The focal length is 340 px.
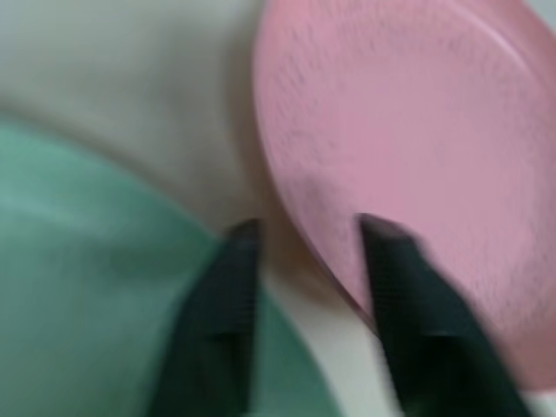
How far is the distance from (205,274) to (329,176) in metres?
0.075

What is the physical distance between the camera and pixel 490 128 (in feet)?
0.587

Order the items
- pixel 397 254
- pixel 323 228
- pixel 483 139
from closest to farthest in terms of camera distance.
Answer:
pixel 397 254 < pixel 323 228 < pixel 483 139

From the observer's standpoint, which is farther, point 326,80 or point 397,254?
point 326,80

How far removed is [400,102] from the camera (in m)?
0.161

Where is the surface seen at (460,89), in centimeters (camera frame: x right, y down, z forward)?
(9.4, -5.9, 17.2)

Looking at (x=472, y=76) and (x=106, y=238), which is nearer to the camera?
(x=106, y=238)

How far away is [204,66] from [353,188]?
74 mm

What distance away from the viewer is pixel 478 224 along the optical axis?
6.17 inches

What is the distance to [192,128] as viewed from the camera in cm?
12.0

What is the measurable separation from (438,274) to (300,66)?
0.331ft

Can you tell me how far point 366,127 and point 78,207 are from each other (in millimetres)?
114

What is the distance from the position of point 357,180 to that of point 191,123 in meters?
0.068

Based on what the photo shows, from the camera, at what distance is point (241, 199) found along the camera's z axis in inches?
4.66

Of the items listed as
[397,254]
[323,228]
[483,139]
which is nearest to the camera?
[397,254]

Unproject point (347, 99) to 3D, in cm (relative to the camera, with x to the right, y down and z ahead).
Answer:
(3.1, -4.6, 14.6)

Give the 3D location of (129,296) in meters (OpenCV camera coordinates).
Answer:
(-0.041, 0.025, 0.096)

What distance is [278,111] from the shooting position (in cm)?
13.1

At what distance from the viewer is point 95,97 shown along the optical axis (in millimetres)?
111

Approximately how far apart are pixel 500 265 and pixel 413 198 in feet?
0.185

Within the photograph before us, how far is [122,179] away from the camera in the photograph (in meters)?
0.101

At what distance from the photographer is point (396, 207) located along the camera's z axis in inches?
5.45

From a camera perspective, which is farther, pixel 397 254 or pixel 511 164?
pixel 511 164
